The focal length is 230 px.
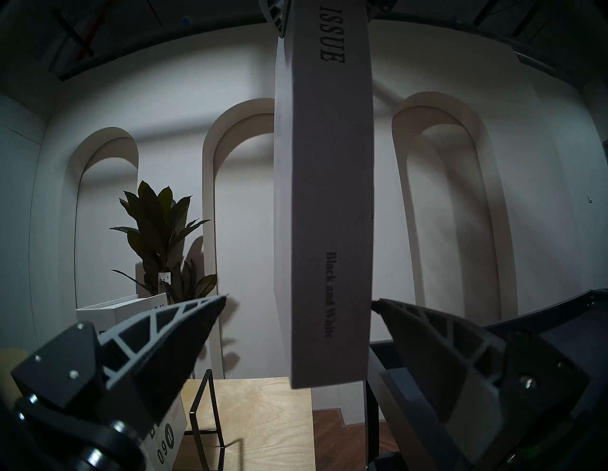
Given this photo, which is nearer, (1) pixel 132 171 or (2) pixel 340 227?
(2) pixel 340 227

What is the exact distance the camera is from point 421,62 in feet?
5.179

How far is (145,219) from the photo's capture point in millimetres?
1119

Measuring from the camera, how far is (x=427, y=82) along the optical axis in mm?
1553

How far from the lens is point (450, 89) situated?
154.3 centimetres

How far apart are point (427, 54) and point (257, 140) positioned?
155.9cm

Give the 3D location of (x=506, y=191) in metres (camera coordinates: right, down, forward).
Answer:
(1.466, -0.315, 1.432)

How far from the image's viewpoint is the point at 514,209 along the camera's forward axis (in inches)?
55.68

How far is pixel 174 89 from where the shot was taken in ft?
5.174

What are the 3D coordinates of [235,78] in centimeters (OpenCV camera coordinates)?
(-47.8, -116.4, 157.6)

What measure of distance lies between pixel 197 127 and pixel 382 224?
141.5 centimetres

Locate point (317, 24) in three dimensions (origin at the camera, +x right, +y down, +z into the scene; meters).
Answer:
(0.008, -0.104, 0.098)

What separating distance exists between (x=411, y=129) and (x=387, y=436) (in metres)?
2.107

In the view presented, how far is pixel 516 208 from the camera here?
1416 mm

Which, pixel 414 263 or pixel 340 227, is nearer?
pixel 340 227

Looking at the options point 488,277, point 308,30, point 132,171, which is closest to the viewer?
point 308,30

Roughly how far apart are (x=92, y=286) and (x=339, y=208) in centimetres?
228.0

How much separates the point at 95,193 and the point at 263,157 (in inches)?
57.15

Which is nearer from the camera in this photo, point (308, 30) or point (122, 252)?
point (308, 30)

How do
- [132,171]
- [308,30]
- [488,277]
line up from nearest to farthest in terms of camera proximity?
[308,30], [488,277], [132,171]

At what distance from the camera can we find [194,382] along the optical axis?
0.535 meters

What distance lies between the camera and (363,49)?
0.339 ft

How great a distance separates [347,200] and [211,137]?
1761 millimetres
